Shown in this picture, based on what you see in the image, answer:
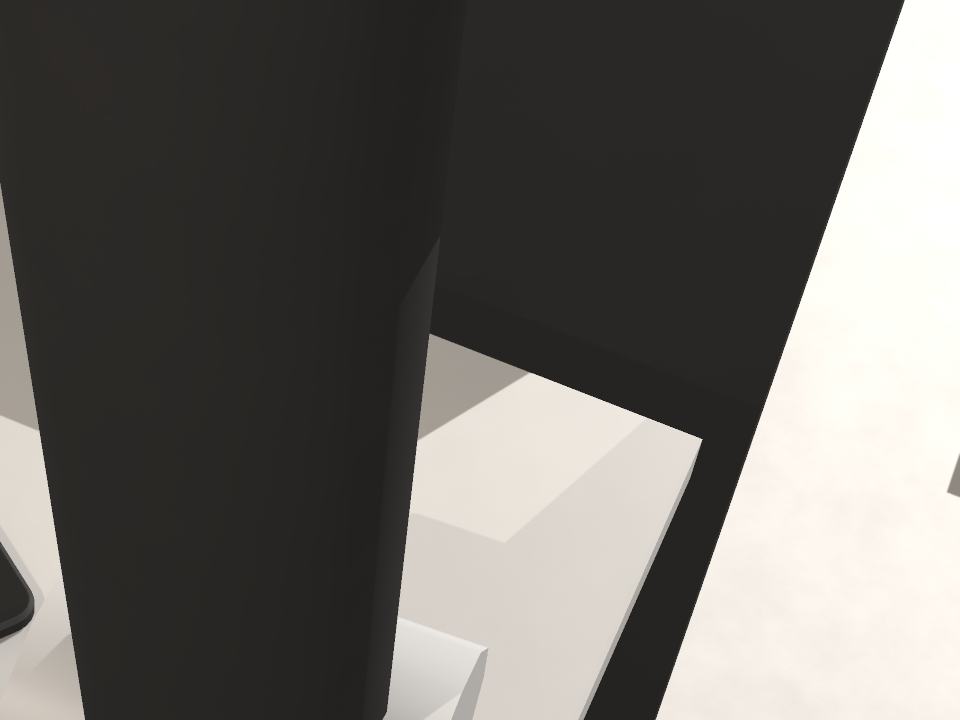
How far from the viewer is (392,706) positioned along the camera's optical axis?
23.58 inches

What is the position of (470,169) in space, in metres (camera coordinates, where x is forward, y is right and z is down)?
(1.117, -0.005, -0.094)

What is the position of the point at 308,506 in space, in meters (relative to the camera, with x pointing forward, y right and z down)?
(0.446, -0.034, 0.029)

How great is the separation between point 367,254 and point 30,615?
47.2 cm

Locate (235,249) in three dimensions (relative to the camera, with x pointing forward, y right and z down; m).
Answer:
(0.368, -0.040, -0.018)

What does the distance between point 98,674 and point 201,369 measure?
0.159 m

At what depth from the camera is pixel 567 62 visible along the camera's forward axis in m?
1.046

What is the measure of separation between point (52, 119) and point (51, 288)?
5.2cm

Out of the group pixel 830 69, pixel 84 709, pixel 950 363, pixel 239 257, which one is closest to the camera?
pixel 239 257

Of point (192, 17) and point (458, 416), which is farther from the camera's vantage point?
point (458, 416)

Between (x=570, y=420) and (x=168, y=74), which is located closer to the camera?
(x=168, y=74)

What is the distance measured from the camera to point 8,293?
0.929m

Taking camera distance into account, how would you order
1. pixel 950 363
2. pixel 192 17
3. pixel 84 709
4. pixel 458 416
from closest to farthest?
pixel 192 17
pixel 84 709
pixel 458 416
pixel 950 363

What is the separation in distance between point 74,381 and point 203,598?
0.072 meters

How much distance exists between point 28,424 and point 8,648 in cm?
10.5

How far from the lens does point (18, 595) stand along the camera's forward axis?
82.3 centimetres

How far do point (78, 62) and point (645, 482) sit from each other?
591 mm

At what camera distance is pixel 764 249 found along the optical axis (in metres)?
1.080

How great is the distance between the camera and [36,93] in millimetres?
351

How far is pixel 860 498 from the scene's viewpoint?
1.759m

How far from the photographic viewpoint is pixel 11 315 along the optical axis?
0.921 metres

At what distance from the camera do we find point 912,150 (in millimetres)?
2036
